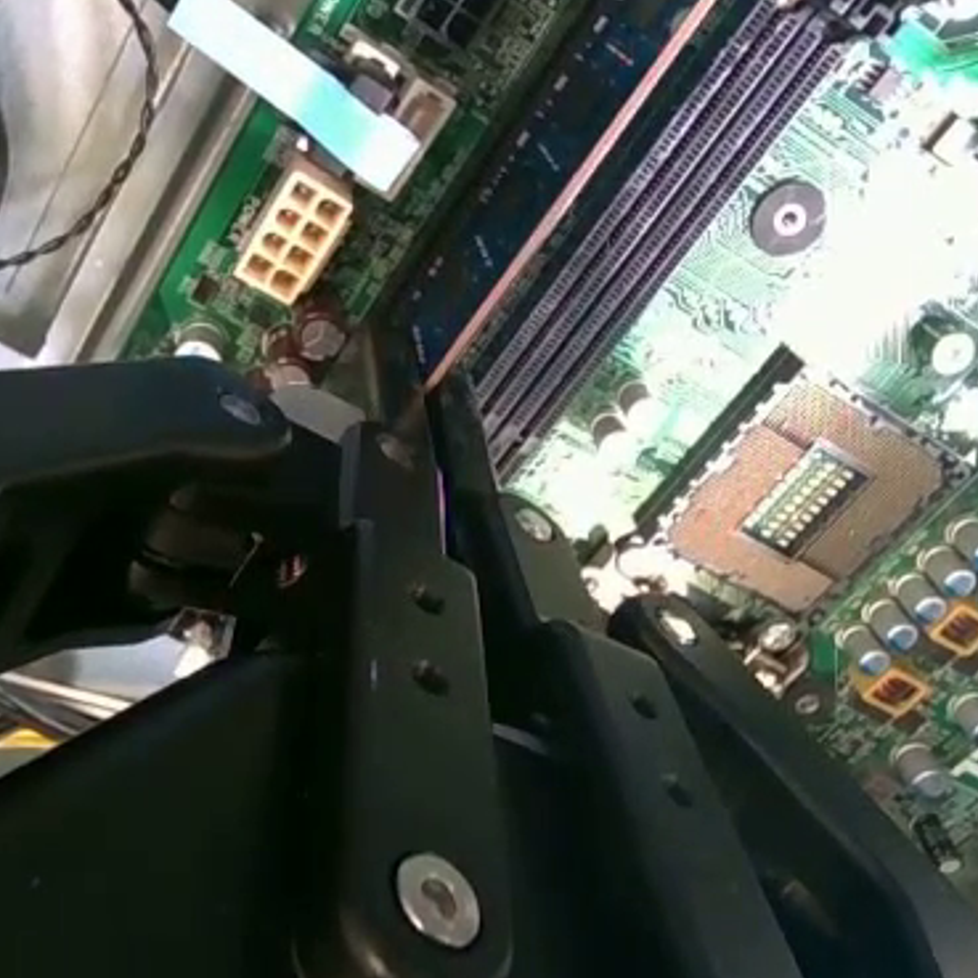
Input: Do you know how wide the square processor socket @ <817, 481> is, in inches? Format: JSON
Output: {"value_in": 1.6}
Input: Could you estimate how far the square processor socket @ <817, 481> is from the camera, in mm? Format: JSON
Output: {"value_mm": 187}
